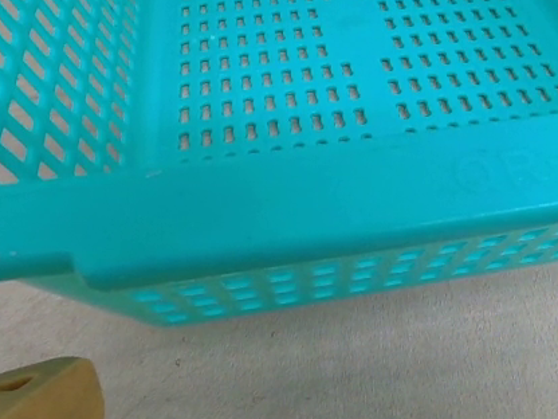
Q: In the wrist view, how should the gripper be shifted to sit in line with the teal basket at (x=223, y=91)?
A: left by 5.6 centimetres, up by 0.7 centimetres
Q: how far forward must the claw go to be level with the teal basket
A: 15.6 centimetres
